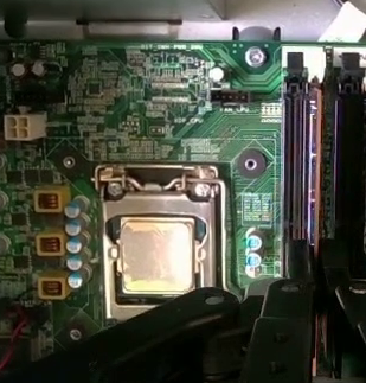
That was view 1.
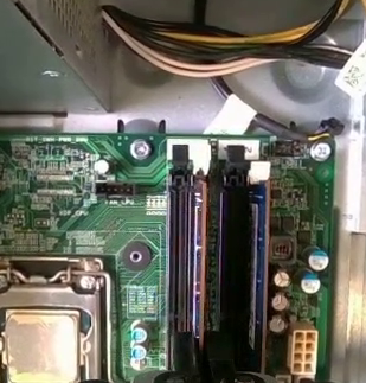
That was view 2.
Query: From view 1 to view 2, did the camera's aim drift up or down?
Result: up
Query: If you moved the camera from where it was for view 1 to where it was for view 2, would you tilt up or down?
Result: up
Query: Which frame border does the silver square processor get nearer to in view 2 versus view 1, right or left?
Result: left
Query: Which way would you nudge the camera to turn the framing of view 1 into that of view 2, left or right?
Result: right
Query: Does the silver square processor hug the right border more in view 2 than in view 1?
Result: no
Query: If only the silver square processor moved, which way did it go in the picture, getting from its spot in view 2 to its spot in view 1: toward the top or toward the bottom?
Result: toward the top
